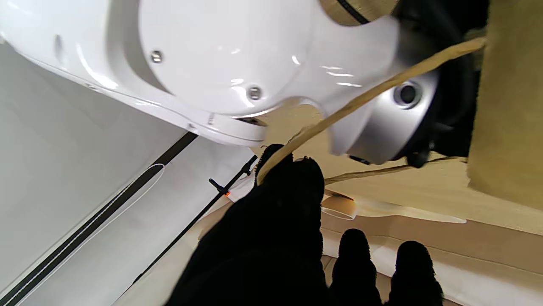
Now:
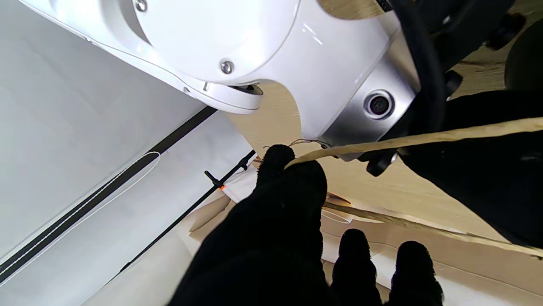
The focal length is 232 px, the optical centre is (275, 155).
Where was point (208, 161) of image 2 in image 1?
[211, 169]
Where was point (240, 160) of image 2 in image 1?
[242, 166]
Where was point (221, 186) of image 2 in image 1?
[226, 192]
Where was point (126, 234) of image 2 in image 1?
[136, 246]
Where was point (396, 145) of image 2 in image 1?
moved
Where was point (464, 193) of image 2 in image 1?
moved
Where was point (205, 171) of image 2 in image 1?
[209, 179]
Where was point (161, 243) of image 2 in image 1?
[171, 252]
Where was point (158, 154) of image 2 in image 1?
[162, 165]
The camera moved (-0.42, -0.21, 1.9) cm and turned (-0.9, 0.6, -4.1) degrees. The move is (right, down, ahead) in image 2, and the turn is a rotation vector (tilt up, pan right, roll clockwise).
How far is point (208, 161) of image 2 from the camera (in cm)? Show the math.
In image 1: (211, 169)
Lens distortion: small
Corrected for the turn = (211, 169) rotated by (0.9, -0.6, 4.1) degrees = (208, 161)
Parallax in x = 208 - 208 = 0 px, too small to triangulate
Depth ≈ 104.0 cm
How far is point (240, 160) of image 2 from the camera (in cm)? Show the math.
In image 1: (242, 166)
Lens distortion: small
Corrected for the turn = (242, 166) rotated by (0.9, -0.6, 4.1) degrees = (239, 160)
Parallax in x = 239 - 240 = -1 px, too small to triangulate
Depth ≈ 112.9 cm
